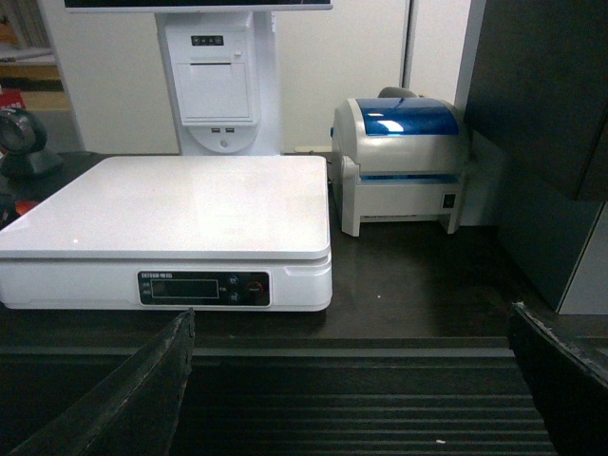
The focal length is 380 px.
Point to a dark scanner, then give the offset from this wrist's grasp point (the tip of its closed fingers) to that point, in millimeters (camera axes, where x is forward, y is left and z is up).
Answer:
[24,142], offset (651, 571, 206)

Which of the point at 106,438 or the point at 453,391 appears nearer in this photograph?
the point at 106,438

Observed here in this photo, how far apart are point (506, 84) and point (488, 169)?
15.2 cm

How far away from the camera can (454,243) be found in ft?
1.803

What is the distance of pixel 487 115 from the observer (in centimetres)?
44.9

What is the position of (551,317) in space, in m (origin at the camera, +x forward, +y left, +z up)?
(0.412, -0.259, -0.088)

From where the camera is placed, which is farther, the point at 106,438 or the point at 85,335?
the point at 85,335

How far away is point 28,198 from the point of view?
0.697m

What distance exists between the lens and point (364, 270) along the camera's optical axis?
496 millimetres

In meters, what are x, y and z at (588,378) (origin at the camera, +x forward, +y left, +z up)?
(0.073, -0.053, -0.027)

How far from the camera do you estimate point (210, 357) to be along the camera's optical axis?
403 millimetres

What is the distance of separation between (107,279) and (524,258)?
0.480 metres

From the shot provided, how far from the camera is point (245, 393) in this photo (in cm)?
42.8

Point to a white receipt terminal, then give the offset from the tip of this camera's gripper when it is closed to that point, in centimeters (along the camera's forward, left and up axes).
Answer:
(219, 85), offset (49.5, 15.0, 25.6)

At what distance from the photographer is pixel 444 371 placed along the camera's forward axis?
16.42 inches

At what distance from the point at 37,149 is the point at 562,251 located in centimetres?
91.6

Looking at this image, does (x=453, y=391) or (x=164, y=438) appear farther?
(x=453, y=391)

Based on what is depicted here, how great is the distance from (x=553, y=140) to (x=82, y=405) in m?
0.363

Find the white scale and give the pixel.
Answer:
[181,203]

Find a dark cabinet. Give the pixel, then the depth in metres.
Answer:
(541, 142), 0.334 metres

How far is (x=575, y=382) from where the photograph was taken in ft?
0.252
